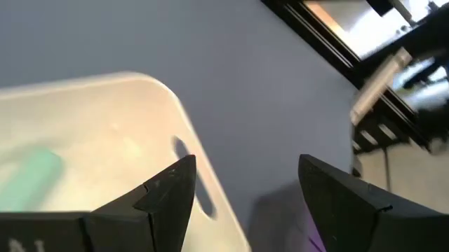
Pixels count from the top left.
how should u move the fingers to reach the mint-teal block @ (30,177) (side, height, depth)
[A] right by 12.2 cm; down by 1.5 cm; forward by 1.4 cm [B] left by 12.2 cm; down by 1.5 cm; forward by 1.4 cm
B
